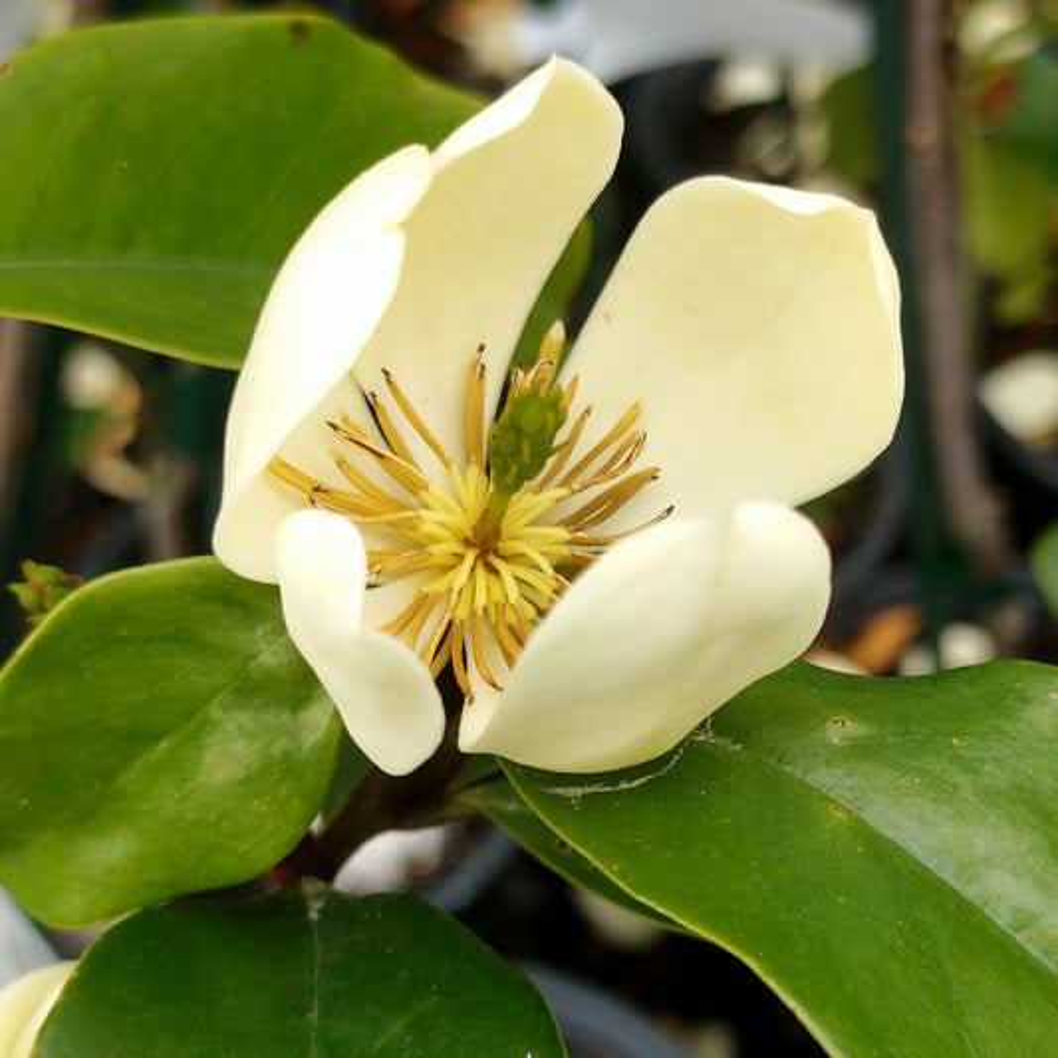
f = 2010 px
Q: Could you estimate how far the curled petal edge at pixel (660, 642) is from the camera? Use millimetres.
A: 119
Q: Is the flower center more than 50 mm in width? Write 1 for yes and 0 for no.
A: 0
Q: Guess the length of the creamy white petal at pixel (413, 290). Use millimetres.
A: 42
